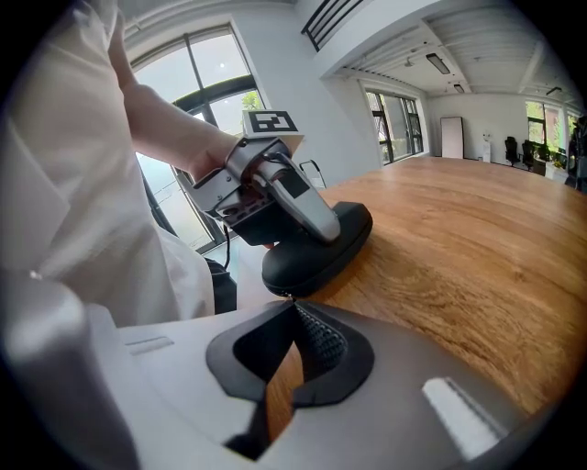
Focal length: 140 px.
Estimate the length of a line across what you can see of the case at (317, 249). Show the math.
Physical span ≈ 5.4 cm
Opposite edges: (304, 229), (335, 275)
Span in pixels = √((335 − 304)² + (275 − 229)²) = 55 px
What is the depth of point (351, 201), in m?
0.326
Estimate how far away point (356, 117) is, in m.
2.184
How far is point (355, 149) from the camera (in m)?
2.410
